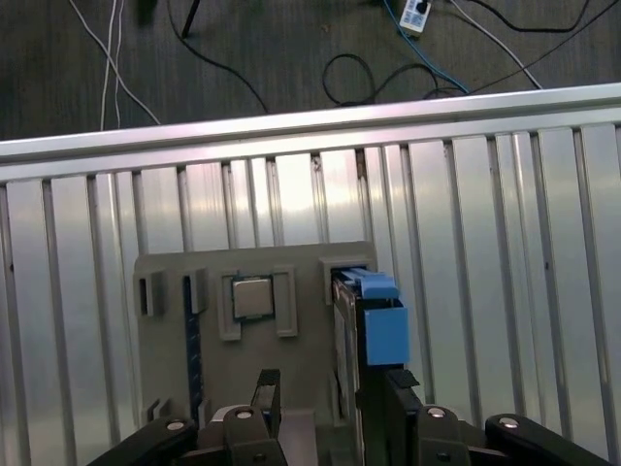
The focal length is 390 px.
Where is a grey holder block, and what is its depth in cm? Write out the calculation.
Position in the image: (283, 274)
Opposite edges: (283, 265), (287, 336)
Span in pixels = sqrt((287 - 283)^2 + (336 - 265)^2) = 71 px
Real span ≈ 6.0 cm
Distance from the camera = focal length * real span / span in pixels = 390 * 6.0 / 71 = 33.0 cm
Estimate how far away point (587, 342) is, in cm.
34.3
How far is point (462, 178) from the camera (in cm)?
34.6
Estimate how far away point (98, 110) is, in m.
1.188
